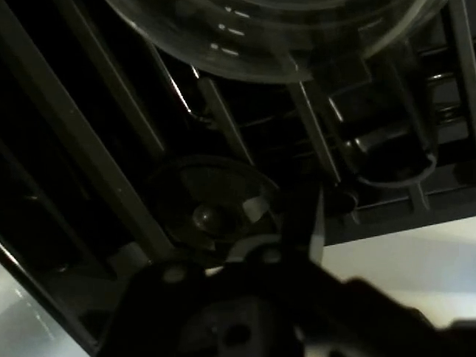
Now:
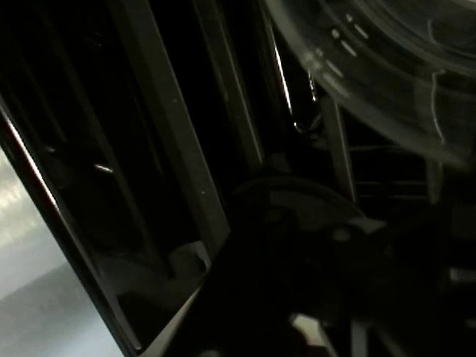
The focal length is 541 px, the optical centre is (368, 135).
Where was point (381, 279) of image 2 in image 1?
on the gripper
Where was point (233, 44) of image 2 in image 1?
[112, 52]
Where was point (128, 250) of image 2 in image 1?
[69, 264]
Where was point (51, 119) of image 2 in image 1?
out of view
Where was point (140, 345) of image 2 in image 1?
[95, 339]
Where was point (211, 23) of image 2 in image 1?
[86, 37]
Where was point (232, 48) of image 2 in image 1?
[111, 55]
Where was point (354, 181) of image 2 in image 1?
[248, 147]
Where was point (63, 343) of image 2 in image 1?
out of view
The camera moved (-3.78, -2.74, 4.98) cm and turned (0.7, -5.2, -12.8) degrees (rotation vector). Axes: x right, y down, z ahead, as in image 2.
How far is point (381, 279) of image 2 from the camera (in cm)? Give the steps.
Match in image 1: it moves with the camera, so can't triangulate
Depth ≈ 11.0 cm
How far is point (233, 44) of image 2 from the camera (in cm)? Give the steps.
Match in image 1: (112, 52)
Lens distortion: small
Corrected for the turn = (112, 52) rotated by (-0.7, 5.2, 12.8) degrees = (193, 14)
Parallax in x = 193 - 233 = -40 px
Pixels from centre = 193 - 368 = -175 px
Depth = (focal length × move right - pixels from centre × move ahead) / parallax = (541 × (-3.78) - (-175) × 4.98) / (-40) = (-2044.98 - (-871.5)) / (-40) = -1173.48 / (-40) = 29.3 cm
